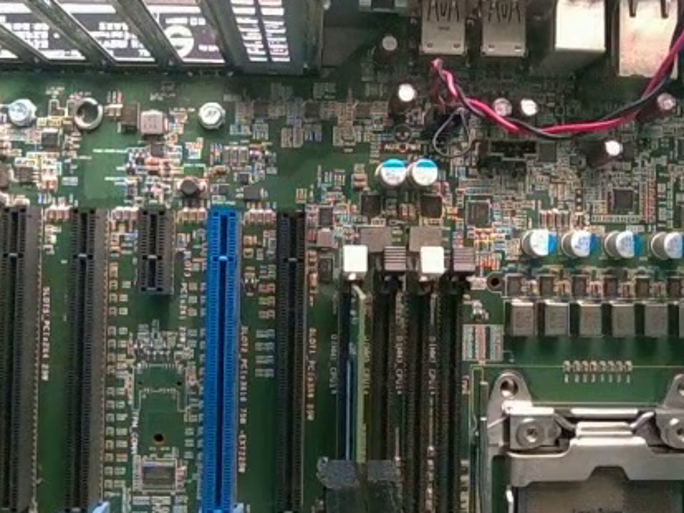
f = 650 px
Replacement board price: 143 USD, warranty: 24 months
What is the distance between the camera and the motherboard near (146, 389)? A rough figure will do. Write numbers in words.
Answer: twenty centimetres
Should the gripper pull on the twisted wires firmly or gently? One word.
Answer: Gently
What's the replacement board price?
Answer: The replacement board costs 143 USD.
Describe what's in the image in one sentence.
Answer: A green computer motherboard seen from above, with black and blue expansion slots, memory slots, a metal CPU socket bracket and a red and black wire across the top right.
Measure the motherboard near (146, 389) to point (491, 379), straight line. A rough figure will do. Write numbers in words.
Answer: eleven centimetres
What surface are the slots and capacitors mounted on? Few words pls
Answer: A green circuit board
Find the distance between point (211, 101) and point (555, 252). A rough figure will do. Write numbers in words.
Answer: twelve centimetres
